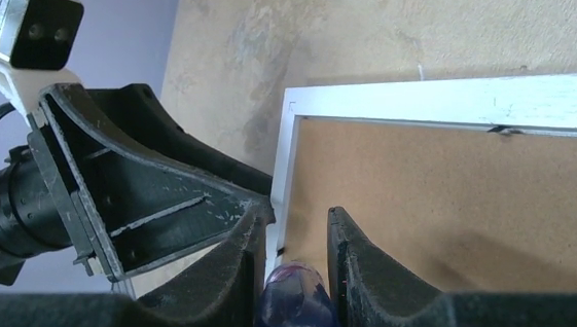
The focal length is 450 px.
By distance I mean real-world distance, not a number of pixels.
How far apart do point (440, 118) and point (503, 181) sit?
3.2 cm

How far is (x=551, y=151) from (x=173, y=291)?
110 mm

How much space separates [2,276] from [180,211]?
0.524 feet

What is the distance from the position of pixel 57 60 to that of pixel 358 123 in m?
0.17

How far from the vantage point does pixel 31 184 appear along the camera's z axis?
0.788 feet

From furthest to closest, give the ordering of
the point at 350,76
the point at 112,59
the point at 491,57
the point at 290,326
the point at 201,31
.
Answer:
the point at 112,59 → the point at 201,31 → the point at 350,76 → the point at 491,57 → the point at 290,326

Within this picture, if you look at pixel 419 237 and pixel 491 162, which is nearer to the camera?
pixel 491 162

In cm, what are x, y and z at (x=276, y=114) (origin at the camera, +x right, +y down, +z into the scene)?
(-0.8, -3.2, 29.4)

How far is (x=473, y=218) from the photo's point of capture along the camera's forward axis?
0.478ft

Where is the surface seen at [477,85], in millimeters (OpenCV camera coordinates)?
(62, -25, 144)

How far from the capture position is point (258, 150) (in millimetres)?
311

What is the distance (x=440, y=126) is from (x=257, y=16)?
21.0 centimetres

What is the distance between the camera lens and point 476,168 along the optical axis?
0.479ft

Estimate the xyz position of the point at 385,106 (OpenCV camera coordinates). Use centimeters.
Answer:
(4.0, -2.3, 18.3)

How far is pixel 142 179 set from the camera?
221 mm

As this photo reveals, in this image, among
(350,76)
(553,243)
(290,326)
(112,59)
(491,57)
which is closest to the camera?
(290,326)

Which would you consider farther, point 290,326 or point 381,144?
point 381,144

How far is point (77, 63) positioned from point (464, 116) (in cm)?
51.3

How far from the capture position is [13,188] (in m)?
0.24

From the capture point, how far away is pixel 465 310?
0.114 ft

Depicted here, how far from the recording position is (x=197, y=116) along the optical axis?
0.43m

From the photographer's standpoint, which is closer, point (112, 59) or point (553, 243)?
point (553, 243)

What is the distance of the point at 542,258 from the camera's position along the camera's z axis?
125mm
